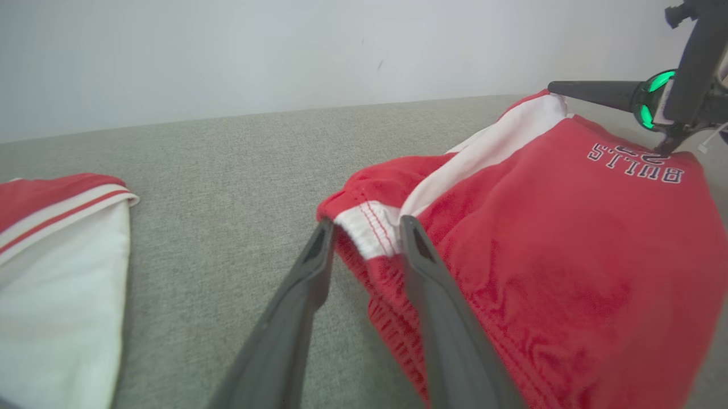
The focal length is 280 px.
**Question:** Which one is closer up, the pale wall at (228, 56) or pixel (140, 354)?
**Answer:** pixel (140, 354)

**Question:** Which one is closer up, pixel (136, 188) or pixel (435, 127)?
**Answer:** pixel (136, 188)

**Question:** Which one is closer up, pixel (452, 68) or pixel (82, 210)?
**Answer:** pixel (82, 210)

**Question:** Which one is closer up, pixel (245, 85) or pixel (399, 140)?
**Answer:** pixel (399, 140)

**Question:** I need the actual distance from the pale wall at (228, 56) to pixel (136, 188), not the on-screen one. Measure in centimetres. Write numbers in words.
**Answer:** twenty-nine centimetres

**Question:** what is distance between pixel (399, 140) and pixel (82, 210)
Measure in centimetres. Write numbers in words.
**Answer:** twenty-two centimetres

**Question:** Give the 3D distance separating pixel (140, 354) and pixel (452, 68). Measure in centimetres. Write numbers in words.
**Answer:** fifty-seven centimetres

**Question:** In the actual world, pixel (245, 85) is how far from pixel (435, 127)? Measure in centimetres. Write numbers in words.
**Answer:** twenty-nine centimetres

